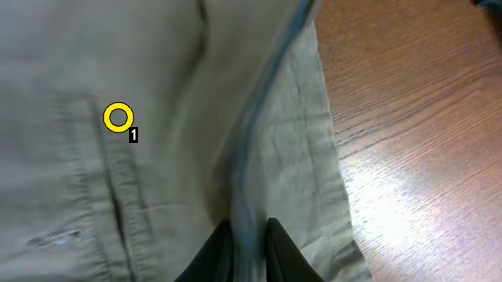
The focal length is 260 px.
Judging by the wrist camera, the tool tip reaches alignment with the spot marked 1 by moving up.
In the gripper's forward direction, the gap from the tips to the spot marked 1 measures 7.8 cm.
